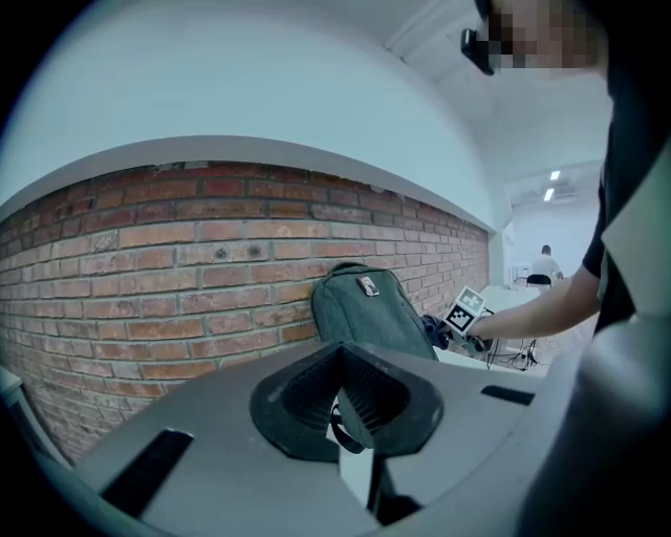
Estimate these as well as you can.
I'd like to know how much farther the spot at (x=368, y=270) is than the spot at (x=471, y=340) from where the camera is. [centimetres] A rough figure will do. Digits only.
18
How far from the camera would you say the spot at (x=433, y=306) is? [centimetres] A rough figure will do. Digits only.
78
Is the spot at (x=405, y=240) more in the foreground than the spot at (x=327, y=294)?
no
